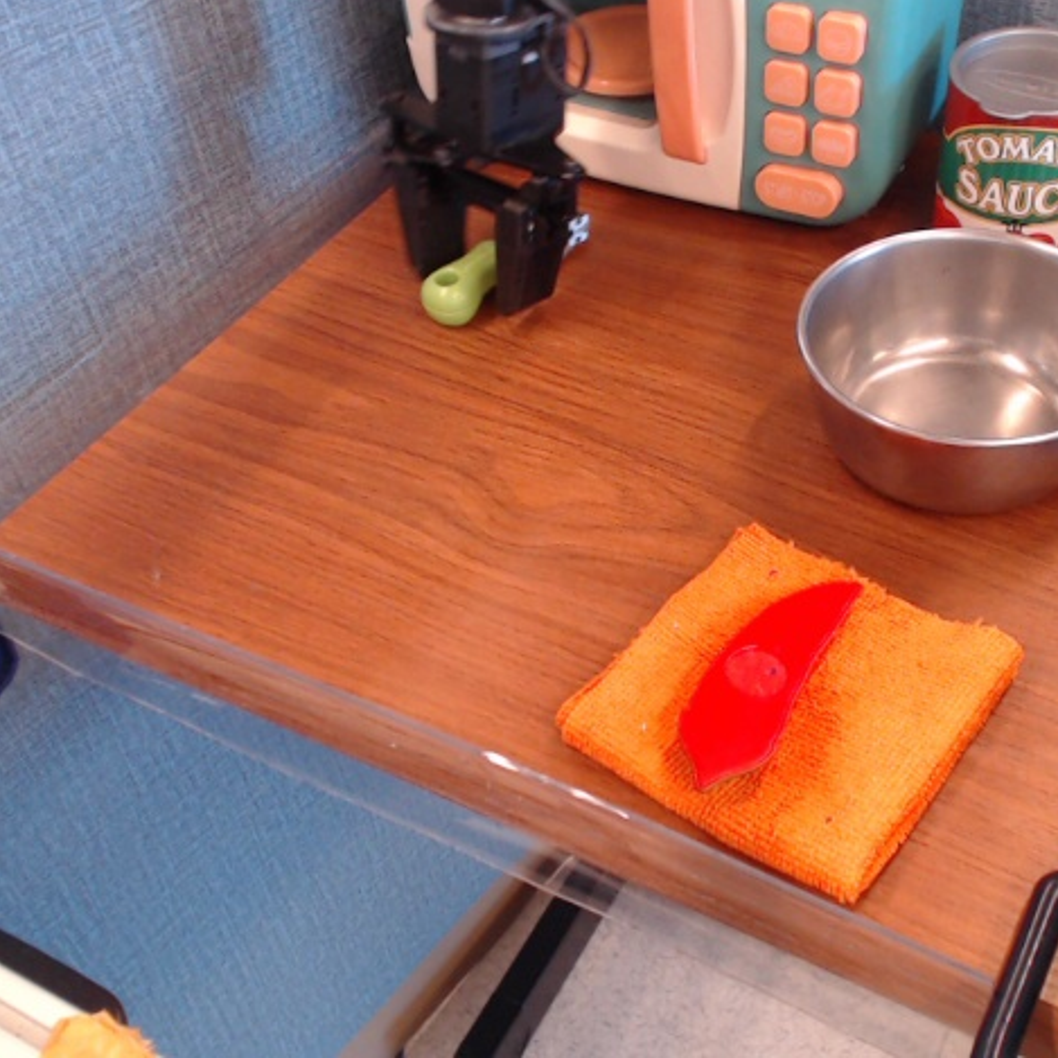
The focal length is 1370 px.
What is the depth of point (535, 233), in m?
0.523
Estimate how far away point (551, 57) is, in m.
0.524
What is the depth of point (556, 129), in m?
0.539
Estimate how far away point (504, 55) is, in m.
0.504
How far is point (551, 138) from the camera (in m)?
0.530
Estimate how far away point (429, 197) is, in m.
0.556
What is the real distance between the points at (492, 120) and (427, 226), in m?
0.067
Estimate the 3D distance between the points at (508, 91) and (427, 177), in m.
0.056
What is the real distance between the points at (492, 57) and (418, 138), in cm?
6.3
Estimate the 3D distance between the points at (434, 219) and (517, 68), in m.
0.080
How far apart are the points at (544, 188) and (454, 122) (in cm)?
4.3
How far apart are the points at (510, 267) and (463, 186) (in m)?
0.041
